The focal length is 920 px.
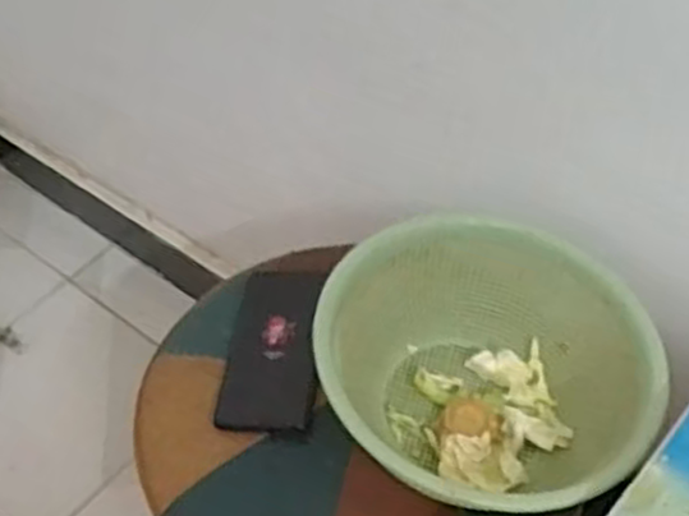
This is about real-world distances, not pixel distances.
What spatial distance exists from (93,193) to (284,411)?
70.1cm

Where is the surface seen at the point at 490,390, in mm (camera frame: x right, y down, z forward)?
(111, 101, 714)

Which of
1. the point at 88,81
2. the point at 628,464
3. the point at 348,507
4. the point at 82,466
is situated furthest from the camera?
the point at 88,81

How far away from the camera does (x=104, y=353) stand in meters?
1.22

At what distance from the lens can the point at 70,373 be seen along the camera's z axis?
1.21m

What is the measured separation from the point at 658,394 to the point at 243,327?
32.2cm

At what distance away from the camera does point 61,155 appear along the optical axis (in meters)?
1.33

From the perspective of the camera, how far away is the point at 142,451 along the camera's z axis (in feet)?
2.35

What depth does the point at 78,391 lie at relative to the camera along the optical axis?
1.19 m

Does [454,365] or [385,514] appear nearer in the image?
[385,514]

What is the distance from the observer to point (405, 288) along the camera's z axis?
0.72 metres

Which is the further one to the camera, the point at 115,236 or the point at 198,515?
the point at 115,236

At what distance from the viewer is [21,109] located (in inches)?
53.28

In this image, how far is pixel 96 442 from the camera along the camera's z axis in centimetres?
112.8

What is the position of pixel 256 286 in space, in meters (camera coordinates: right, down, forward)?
(-0.075, 0.025, 0.785)

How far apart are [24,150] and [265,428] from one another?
83.4 cm

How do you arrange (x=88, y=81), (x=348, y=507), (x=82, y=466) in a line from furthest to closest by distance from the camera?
(x=88, y=81) → (x=82, y=466) → (x=348, y=507)

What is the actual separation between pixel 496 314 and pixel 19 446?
0.69 metres

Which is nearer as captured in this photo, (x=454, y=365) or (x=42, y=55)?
(x=454, y=365)

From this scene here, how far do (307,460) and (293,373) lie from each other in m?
0.07

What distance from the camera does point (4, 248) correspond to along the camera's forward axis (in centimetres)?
133.3

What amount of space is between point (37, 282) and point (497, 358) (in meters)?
0.80

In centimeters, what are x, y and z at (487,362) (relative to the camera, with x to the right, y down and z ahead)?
(11.0, 8.0, 72.0)
